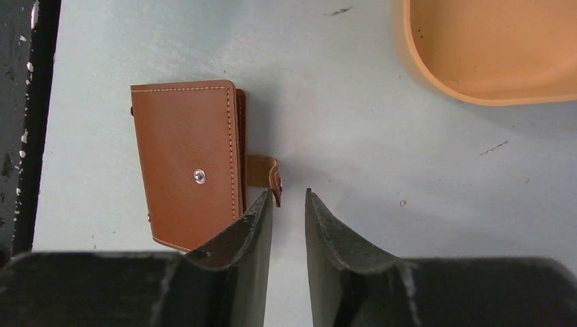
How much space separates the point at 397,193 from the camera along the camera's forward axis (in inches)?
6.99

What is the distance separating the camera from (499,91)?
145 mm

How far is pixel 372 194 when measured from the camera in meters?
0.18

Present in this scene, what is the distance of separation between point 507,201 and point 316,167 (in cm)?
11.2

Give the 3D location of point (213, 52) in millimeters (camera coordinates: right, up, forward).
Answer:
(-46, 67, 175)

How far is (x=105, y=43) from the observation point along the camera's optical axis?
0.612ft

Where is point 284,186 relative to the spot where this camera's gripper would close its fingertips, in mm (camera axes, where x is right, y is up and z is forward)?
(-2, 2, 40)

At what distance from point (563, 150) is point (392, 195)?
91 mm

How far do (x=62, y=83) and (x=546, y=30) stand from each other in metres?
0.29

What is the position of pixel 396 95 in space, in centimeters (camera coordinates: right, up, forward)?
(5.9, 3.8, 16.3)

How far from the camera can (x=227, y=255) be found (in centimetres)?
7.3

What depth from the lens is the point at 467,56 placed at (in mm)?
149

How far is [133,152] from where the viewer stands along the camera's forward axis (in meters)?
0.20

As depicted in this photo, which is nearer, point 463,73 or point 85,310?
point 85,310

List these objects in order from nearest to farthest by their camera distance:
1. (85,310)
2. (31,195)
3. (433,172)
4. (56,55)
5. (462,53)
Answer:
(85,310)
(462,53)
(433,172)
(56,55)
(31,195)

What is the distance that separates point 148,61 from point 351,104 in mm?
129

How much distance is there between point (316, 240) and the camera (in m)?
0.09

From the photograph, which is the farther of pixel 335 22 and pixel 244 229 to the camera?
pixel 335 22

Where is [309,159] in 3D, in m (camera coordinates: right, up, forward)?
(0.011, 0.003, 0.182)

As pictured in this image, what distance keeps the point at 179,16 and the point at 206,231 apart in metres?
0.13

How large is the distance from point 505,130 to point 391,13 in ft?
0.29

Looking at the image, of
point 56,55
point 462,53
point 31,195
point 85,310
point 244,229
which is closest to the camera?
point 85,310

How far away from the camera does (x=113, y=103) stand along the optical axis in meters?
0.20

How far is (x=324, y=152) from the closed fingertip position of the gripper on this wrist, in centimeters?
4.4

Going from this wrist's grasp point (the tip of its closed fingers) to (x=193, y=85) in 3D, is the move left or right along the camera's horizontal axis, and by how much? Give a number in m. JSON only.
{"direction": "left", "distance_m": 0.050}

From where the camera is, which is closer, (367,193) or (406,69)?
(406,69)

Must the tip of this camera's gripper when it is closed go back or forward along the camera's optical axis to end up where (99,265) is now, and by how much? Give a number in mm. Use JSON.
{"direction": "back", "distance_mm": 117}
